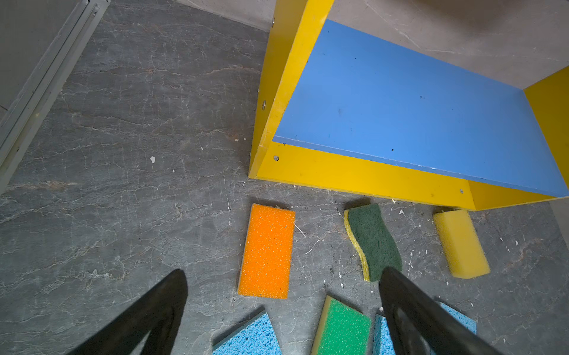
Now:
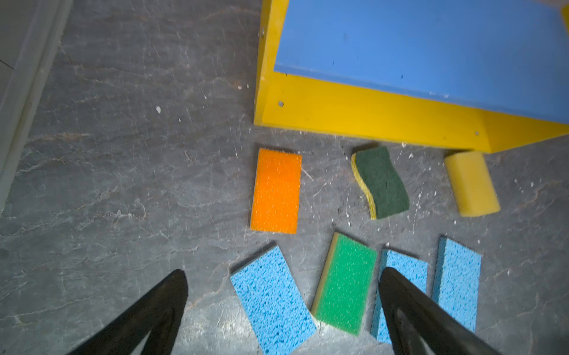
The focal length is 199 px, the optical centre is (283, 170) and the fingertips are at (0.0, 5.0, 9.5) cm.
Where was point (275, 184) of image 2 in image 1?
[267, 242]
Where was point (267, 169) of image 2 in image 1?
[260, 226]
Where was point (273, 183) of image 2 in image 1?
[265, 241]
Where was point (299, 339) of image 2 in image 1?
out of view
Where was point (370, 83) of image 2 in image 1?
[363, 157]
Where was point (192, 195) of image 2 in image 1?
[178, 252]
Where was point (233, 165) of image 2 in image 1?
[224, 220]
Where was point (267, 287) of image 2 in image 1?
out of view
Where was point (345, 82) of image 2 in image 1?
[340, 155]
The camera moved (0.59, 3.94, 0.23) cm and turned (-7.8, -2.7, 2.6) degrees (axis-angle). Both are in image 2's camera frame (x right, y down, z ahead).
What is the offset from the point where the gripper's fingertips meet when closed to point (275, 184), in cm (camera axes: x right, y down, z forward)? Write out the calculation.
In image 1: (267, 242)
Lens distortion: small, but non-square pixels can throw off triangulation
Depth by eye ~ 29.9 cm
Right of the camera = (x - centre x) * depth / focal length = (275 - 283) * 29.9 / 199 = -1.2 cm
Down from the camera = (y - centre y) * depth / focal length = (184 - 170) * 29.9 / 199 = 2.1 cm
Offset = (right, down, depth) - fingertips = (-1.2, 2.1, 29.9) - (0.0, 5.0, 9.5) = (-1.2, -2.9, 20.4) cm
Would the fingertips close on that exact spot? no
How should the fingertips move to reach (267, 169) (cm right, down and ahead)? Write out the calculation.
In image 1: (260, 226)
Lens distortion: small, but non-square pixels can throw off triangulation
Depth by eye ~ 30.1 cm
Right of the camera = (x - centre x) * depth / focal length = (267 - 283) * 30.1 / 199 = -2.4 cm
Down from the camera = (y - centre y) * depth / focal length = (169 - 170) * 30.1 / 199 = -0.2 cm
Offset = (right, down, depth) - fingertips = (-2.4, -0.2, 30.1) - (0.0, 5.0, 9.5) = (-2.4, -5.2, 20.6) cm
Would the fingertips close on that exact spot? no
